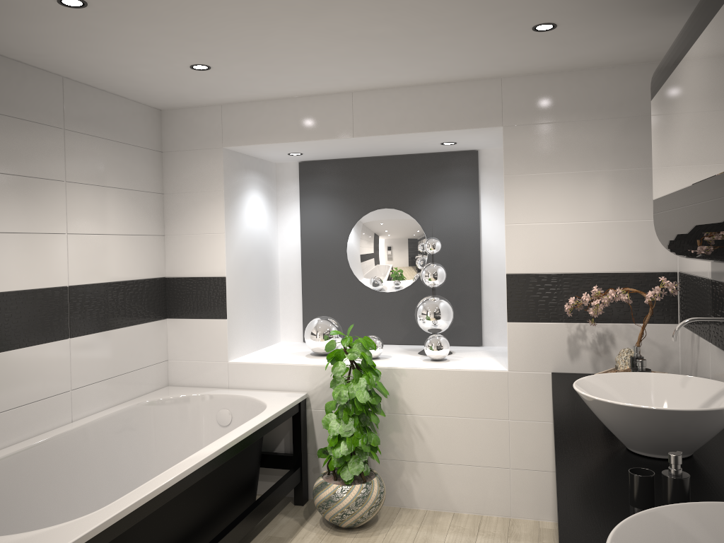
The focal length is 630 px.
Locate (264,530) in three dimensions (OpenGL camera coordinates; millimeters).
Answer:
(-549, -1569, -3516)

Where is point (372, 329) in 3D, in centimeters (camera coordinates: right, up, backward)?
(8, -58, -466)

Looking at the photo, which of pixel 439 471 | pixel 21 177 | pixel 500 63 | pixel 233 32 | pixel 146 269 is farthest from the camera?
pixel 146 269

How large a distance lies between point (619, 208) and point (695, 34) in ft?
5.69

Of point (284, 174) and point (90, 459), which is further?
point (284, 174)

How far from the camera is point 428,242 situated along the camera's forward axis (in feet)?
13.7

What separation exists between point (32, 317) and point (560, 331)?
2.78 m

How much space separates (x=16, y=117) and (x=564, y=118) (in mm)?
2840

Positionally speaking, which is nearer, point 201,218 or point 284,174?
point 201,218

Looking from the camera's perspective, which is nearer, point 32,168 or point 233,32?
point 233,32

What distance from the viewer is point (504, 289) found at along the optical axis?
441 centimetres

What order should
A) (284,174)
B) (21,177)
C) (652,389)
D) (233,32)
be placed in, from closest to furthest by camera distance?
(652,389)
(233,32)
(21,177)
(284,174)

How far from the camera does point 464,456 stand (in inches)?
144

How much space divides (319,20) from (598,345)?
2.25 m

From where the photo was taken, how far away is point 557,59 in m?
3.26

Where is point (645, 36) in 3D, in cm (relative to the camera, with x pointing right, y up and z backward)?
(132, 100, -292)

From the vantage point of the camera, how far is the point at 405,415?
376cm

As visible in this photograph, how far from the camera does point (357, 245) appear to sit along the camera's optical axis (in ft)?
15.3

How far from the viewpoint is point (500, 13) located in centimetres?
259

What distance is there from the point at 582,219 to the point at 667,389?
4.25 ft

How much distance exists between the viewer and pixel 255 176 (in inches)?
179

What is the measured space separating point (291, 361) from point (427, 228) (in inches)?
54.0

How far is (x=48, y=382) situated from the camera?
320 cm
